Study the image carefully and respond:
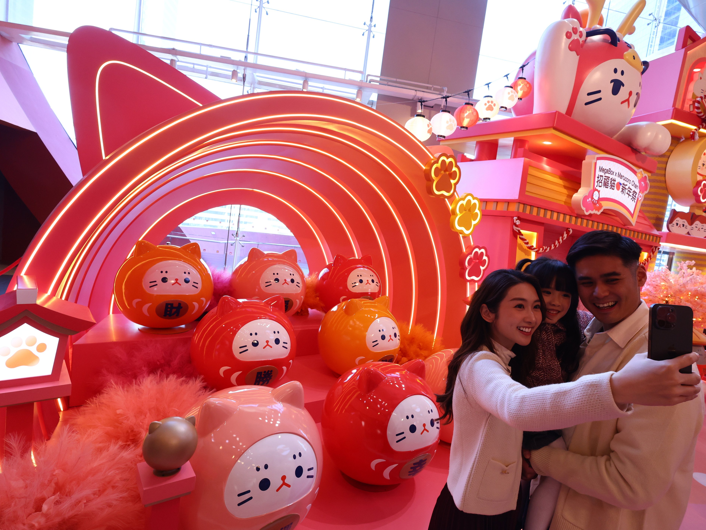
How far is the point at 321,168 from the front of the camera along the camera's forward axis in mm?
5662

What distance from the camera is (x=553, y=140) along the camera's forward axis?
6.16 m

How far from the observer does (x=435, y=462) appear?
3590mm

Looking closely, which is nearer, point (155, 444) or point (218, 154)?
point (155, 444)

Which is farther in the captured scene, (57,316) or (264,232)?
(264,232)

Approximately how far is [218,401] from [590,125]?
6.86 metres

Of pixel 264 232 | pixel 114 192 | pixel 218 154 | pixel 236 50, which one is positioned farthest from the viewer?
pixel 264 232

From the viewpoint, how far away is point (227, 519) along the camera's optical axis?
1.94 meters

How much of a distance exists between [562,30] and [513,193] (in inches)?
90.3

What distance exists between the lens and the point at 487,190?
644 cm

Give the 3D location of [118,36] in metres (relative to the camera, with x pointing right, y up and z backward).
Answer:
(-2.01, 1.96, -3.64)

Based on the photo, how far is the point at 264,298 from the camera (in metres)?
4.70

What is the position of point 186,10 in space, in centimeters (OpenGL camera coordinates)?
(-366, 561, -929)

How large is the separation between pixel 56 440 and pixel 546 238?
7228 millimetres

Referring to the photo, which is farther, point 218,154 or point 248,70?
point 248,70

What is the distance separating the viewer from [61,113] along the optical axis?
33.6ft

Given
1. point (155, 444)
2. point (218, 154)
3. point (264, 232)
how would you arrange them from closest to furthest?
point (155, 444) < point (218, 154) < point (264, 232)

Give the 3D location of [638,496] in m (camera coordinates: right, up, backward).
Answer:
(0.90, -0.73, -1.29)

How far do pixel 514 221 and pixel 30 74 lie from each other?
35.2 feet

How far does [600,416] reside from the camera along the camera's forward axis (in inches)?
42.1

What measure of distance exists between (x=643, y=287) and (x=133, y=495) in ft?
24.3

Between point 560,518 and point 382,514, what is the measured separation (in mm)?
1658

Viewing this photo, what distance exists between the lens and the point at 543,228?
6372 millimetres
